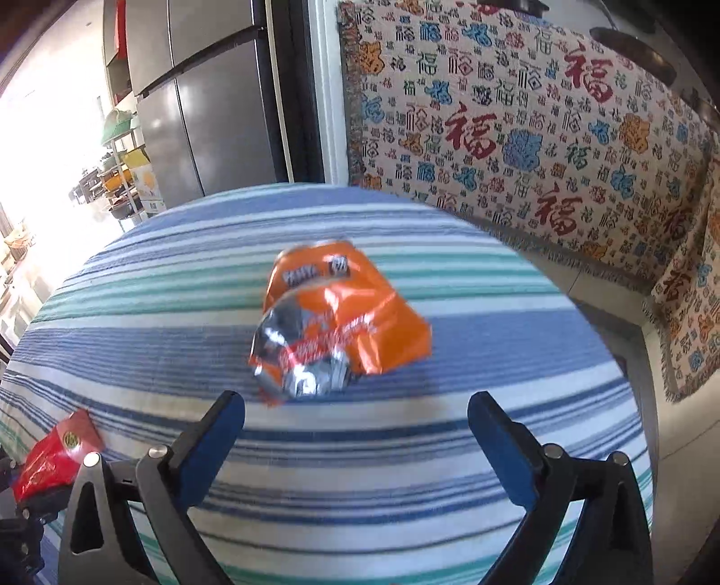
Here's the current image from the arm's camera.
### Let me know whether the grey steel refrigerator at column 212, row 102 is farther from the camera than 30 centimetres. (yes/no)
Yes.

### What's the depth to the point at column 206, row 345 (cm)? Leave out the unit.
15.3

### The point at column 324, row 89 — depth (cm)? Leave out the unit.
48.6

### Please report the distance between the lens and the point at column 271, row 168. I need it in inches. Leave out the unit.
28.5

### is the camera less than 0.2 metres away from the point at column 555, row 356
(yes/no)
Yes.

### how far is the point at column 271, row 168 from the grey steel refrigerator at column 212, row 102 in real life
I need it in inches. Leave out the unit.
13.0

